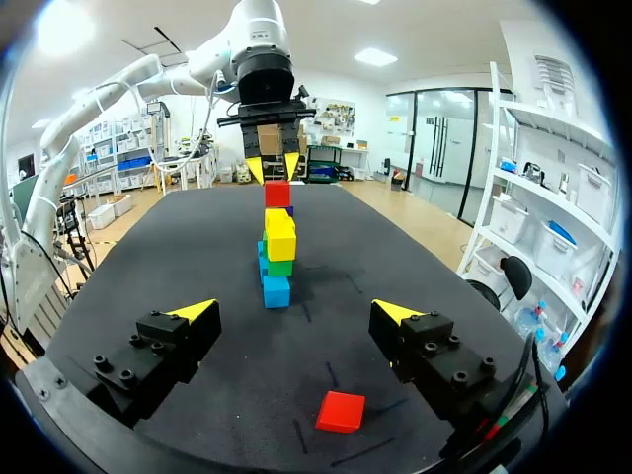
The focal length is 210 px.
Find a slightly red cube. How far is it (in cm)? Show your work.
Location: (277, 190)
Opposite edges: (277, 181), (277, 206)
Span in pixels = 206 - 181 = 25 px
Physical span ≈ 3.2 cm
Distance = focal length × physical span / span in pixels = 210 × 3.2 / 25 = 26.9 cm
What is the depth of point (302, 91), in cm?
216.3
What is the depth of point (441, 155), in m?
3.083
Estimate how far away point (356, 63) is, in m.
3.050
